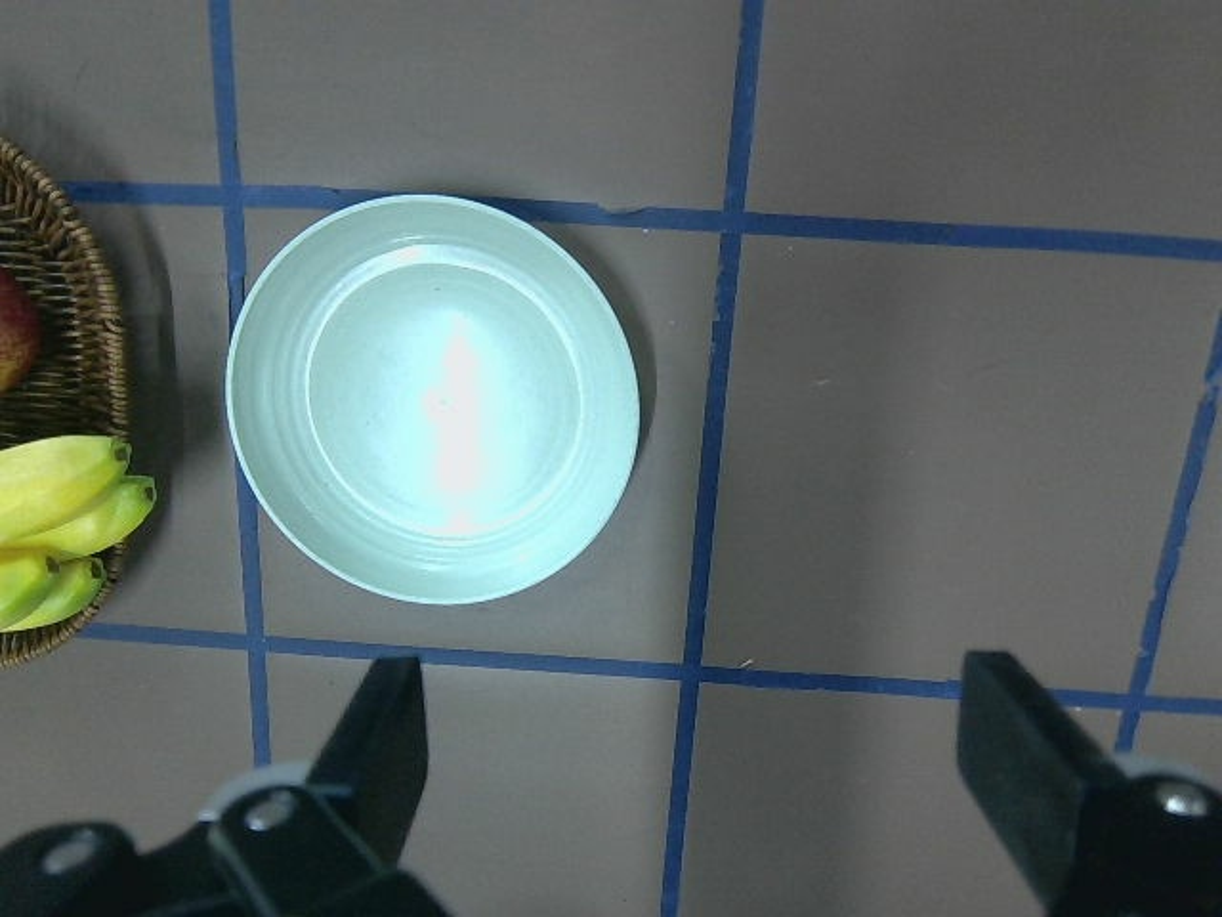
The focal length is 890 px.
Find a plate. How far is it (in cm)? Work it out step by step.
Location: (436, 398)
Edge pixels: (226, 400), (640, 400)
Size in pixels = 640 - 226 = 414 px
Real size ≈ 19.6 cm
Depth = focal length × real size / size in pixels = 890 × 19.6 / 414 = 42.1 cm
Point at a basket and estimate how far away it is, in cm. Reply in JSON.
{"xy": [84, 287], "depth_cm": 42.2}
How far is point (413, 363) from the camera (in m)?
0.436
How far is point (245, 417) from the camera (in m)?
0.428
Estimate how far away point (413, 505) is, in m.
0.453
